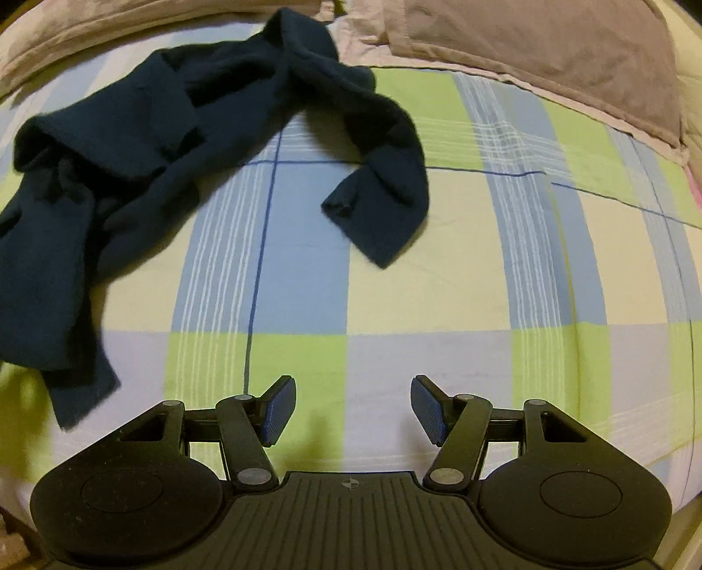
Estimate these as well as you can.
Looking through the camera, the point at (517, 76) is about 34.3 cm away.
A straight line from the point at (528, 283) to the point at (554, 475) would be 25.6 cm long.
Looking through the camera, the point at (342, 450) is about 22.2 cm away.
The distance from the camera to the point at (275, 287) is 25.3 cm.
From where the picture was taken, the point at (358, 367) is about 24.1 cm away.
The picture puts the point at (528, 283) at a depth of 26.9 cm.
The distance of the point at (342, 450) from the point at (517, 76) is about 51.8 cm.
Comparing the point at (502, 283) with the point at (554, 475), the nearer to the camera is the point at (554, 475).
